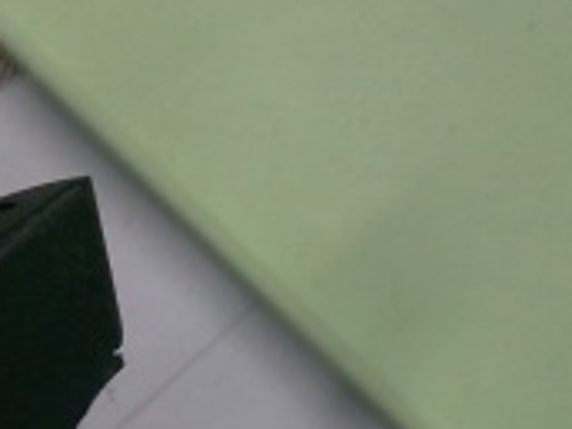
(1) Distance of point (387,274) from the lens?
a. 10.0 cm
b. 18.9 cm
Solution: b. 18.9 cm
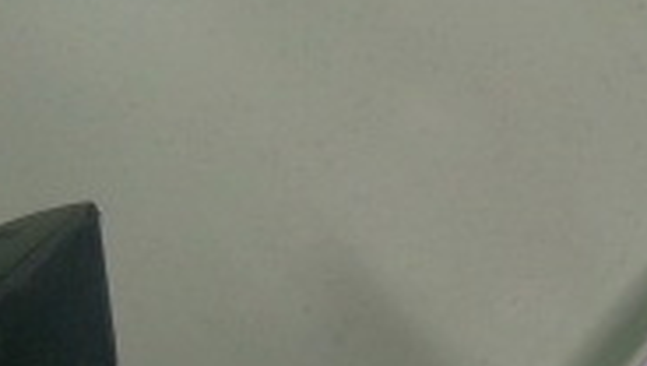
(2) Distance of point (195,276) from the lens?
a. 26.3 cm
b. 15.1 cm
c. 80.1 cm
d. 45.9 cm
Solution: b. 15.1 cm
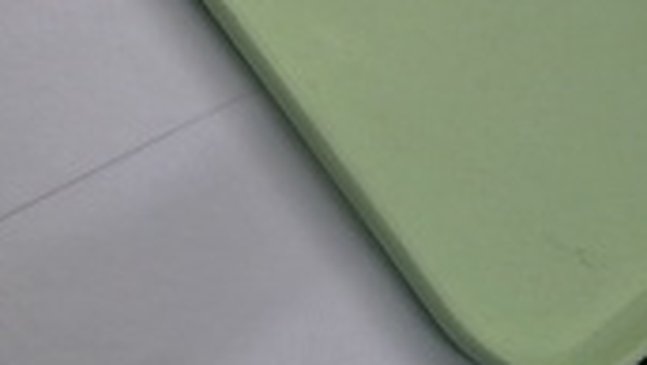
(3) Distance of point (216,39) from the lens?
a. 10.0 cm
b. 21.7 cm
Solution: b. 21.7 cm
